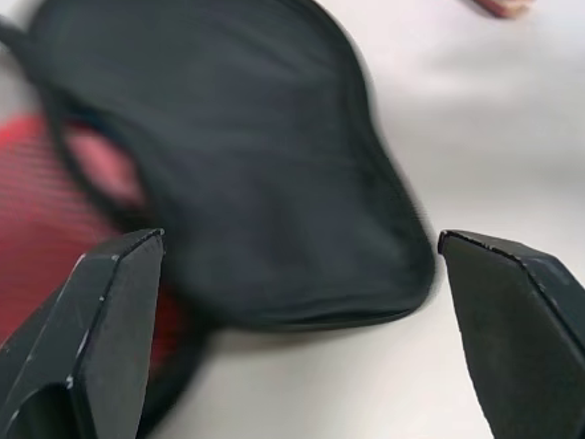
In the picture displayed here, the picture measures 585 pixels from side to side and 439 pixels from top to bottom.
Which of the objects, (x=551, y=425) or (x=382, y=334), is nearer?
(x=551, y=425)

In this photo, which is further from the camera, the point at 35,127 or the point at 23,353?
the point at 35,127

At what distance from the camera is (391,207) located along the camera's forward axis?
0.22 meters

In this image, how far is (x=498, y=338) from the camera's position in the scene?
0.08 m

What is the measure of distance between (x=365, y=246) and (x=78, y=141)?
0.383 feet

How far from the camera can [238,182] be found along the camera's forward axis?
210mm

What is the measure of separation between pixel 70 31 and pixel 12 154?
9.6 centimetres

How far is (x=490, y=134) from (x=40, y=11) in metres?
0.25

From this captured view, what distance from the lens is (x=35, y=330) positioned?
0.07 meters

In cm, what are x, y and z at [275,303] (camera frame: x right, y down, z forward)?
(-0.6, 2.8, 17.5)

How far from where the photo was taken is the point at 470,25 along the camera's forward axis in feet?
1.31

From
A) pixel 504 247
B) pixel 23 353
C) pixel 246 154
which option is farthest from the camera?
pixel 246 154

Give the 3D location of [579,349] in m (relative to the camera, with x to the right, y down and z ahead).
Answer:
(0.035, 0.016, 0.067)

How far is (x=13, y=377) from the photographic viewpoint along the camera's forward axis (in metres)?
0.06

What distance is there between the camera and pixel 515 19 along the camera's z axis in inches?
16.71

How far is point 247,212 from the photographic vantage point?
0.654ft

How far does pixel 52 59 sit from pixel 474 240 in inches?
8.41

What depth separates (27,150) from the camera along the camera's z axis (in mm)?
190

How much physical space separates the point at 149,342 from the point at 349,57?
0.25m

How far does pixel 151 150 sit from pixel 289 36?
0.447 ft

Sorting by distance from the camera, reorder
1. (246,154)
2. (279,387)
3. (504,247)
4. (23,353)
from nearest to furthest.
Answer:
(23,353)
(504,247)
(279,387)
(246,154)

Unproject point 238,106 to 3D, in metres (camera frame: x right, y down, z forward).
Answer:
(-0.026, -0.054, 0.247)

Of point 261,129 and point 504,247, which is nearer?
point 504,247
